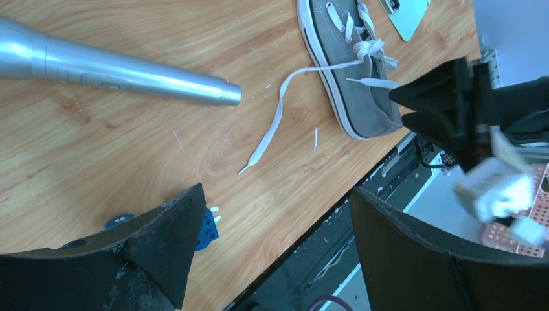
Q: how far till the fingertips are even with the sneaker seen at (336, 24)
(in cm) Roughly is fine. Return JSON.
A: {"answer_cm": 30}
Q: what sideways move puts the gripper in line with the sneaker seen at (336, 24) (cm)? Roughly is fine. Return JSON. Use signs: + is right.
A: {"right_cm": 8}
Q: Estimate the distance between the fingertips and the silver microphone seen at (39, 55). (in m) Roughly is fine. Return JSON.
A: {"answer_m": 0.21}
